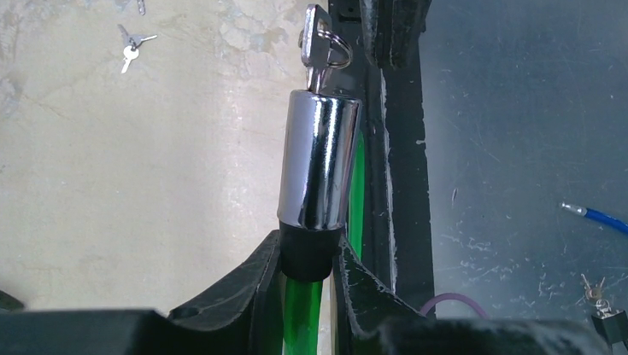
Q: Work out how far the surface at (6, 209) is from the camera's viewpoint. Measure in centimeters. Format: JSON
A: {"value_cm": 39.5}
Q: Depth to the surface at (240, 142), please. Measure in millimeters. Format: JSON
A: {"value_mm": 428}
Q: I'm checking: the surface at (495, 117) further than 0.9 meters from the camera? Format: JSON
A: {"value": false}
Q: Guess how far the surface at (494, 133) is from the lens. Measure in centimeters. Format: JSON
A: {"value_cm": 45.1}
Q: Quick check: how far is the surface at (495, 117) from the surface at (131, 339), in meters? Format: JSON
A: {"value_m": 0.497}
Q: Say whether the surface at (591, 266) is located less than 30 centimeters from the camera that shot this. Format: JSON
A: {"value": false}
